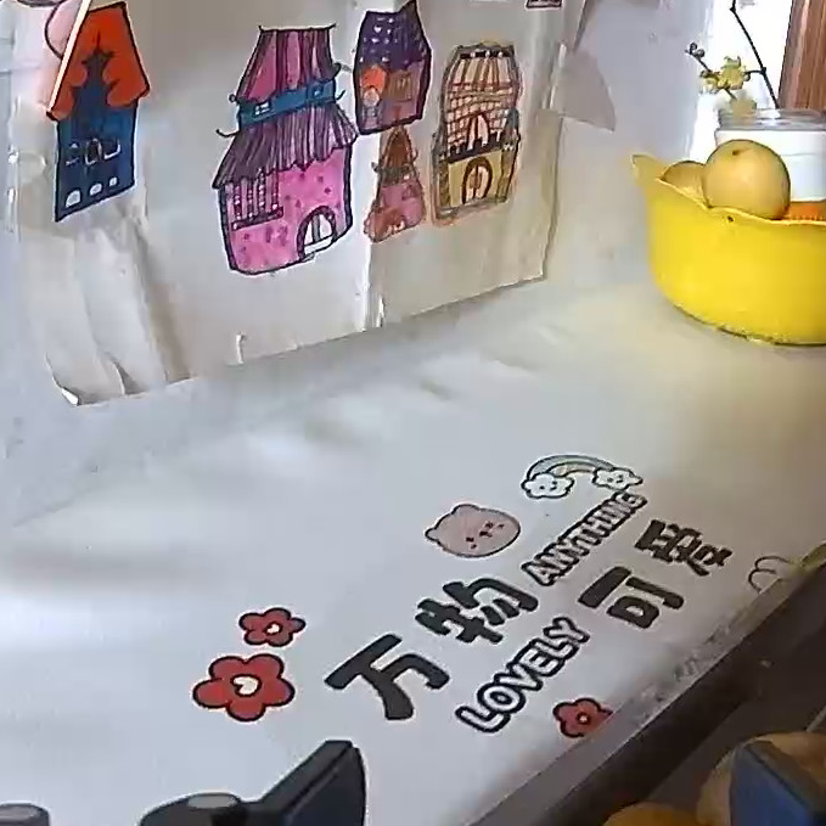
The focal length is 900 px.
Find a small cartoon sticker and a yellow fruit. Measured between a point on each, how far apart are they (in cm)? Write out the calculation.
Small cartoon sticker: pixel (475, 534), depth: about 36.2 cm
Yellow fruit: pixel (745, 177), depth: about 50.9 cm
Offset in the image plane: about 26.6 cm
Depth offset = 50.9 - 36.2 = 14.7 cm
Distance = sqrt(offset in the image plane^2 + depth offset^2) = sqrt(26.6^2 + 14.7^2) = 30.4 cm
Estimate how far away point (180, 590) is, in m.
0.304
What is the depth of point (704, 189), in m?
0.531
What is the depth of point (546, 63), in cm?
49.8
